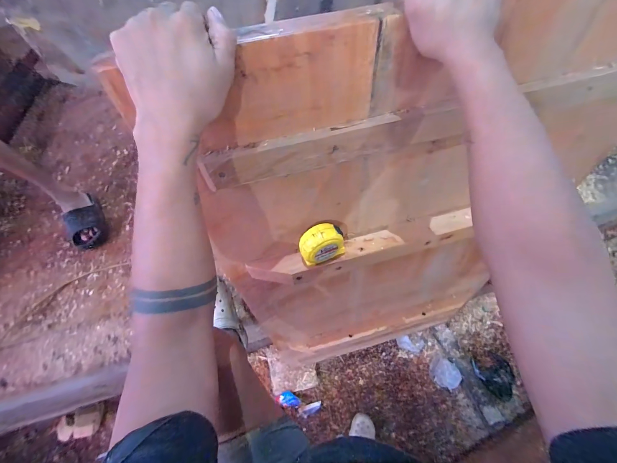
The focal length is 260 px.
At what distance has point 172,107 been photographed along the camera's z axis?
213mm

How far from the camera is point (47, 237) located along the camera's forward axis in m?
1.04

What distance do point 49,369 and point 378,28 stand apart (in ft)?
3.62

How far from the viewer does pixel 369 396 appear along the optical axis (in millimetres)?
1238

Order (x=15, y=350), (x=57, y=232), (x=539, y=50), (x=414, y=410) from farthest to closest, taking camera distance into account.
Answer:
(x=414, y=410) → (x=57, y=232) → (x=15, y=350) → (x=539, y=50)

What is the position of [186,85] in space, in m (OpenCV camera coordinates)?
(-0.100, -0.119, 0.213)

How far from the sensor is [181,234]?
257 mm

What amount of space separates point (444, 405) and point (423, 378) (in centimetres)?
12.9

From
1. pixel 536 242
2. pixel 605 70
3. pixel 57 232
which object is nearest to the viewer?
pixel 536 242

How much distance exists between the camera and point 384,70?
288 mm

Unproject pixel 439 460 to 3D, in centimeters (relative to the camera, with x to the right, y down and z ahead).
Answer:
(55.9, 97.4, 110.8)

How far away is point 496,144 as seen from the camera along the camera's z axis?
229 mm

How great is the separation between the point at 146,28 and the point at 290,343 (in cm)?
87.8

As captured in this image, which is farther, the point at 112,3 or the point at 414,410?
the point at 414,410

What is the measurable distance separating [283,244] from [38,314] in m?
0.97

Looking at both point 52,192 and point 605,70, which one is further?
point 52,192

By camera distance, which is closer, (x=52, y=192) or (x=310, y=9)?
(x=310, y=9)

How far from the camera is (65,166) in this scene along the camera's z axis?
124.4 centimetres

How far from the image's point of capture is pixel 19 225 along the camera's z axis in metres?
1.13

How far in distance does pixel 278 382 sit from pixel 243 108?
1227 millimetres

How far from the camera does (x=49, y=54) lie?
34.3 cm

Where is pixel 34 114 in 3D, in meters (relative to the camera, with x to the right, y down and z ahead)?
(-1.619, -0.691, 1.541)

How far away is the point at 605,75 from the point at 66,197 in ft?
4.97
